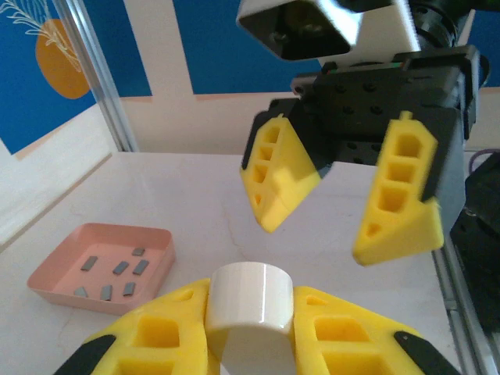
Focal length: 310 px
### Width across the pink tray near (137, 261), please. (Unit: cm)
18.5 cm

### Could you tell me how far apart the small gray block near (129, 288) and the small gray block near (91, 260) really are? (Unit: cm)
10.2 cm

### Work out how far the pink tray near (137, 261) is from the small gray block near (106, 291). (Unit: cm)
6.2 cm

